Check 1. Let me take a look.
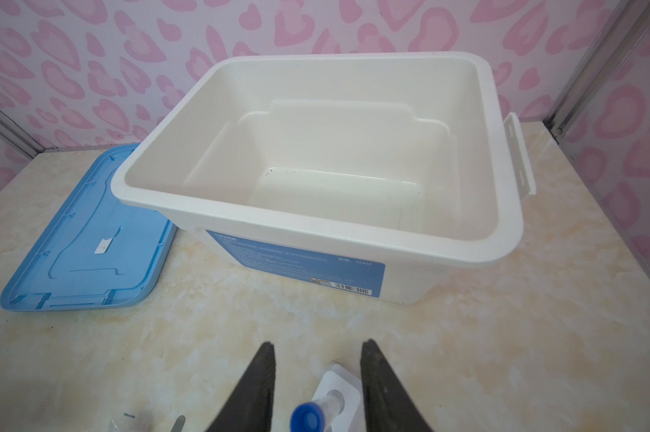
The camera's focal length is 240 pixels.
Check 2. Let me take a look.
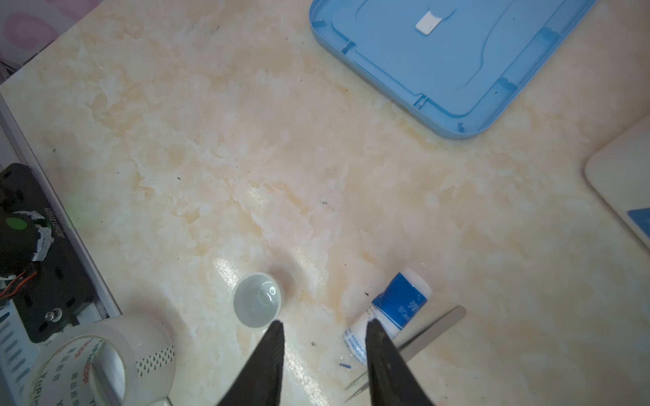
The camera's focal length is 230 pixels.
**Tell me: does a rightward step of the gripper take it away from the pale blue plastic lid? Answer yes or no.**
no

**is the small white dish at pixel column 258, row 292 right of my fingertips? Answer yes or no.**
no

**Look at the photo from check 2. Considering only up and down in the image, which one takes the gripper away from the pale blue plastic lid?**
down

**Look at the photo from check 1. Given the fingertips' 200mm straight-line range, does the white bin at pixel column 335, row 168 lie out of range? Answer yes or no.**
yes

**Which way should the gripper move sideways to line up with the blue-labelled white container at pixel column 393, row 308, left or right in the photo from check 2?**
right

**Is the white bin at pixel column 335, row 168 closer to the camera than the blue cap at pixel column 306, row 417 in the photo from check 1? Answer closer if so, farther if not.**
farther

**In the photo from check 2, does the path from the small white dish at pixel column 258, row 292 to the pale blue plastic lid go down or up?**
up

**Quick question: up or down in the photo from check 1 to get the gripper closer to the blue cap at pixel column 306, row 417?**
down

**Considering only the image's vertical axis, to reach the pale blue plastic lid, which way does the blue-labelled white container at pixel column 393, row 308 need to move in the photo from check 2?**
up

